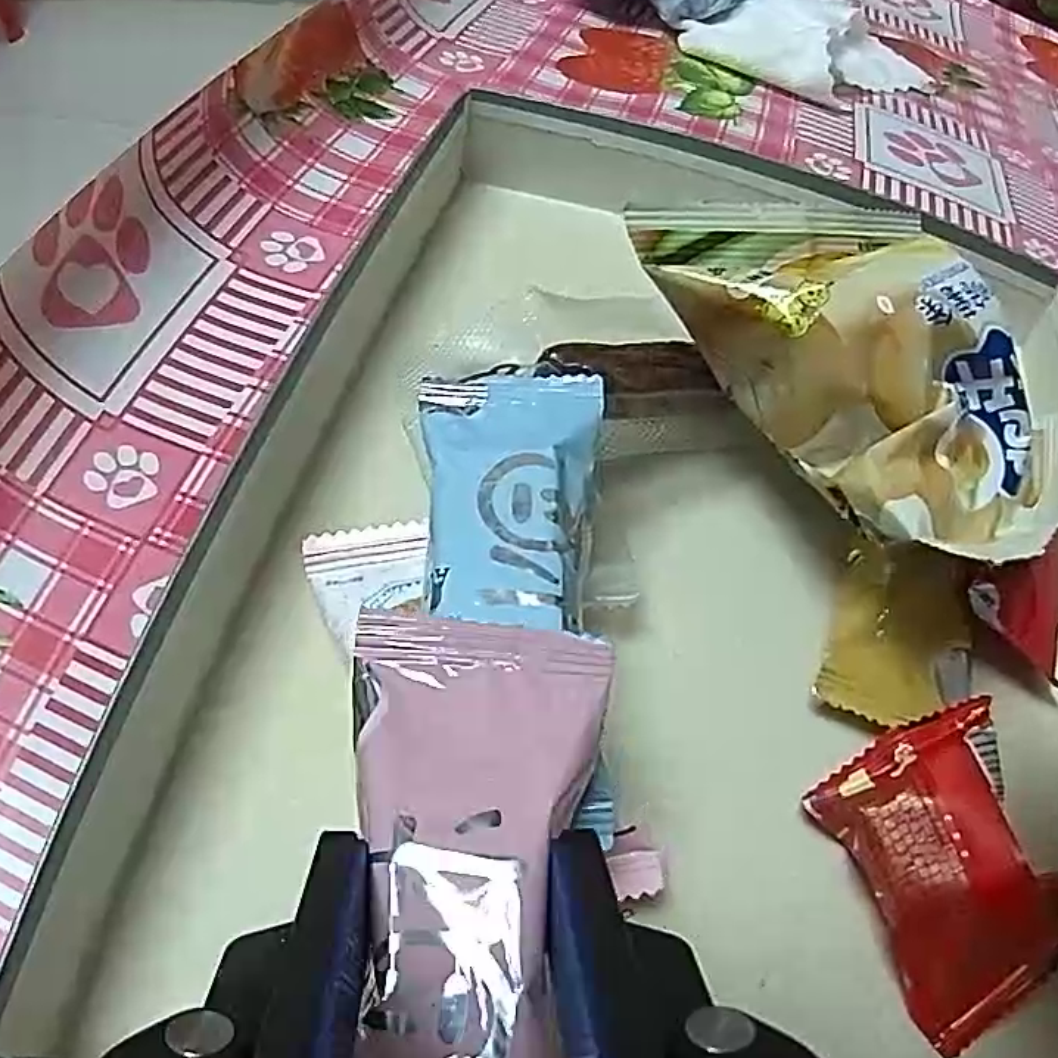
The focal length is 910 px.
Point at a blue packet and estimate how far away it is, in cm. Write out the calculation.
Pixel: (507, 498)
Opposite edges: (427, 485), (594, 504)
Size in the image = sqrt((594 - 427)**2 + (504 - 485)**2) = 168 px
Physical size ~ 3.1 cm
Depth = focal length * physical size / size in the image = 910 * 3.1 / 168 = 16.8 cm
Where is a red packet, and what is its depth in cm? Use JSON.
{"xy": [942, 858], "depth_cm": 14.7}
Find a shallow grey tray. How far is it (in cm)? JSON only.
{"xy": [240, 498], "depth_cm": 17.9}
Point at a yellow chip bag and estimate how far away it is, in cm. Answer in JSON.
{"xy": [890, 379], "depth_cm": 16.1}
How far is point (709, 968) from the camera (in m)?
0.162
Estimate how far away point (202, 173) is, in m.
0.244
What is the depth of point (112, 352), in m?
0.221
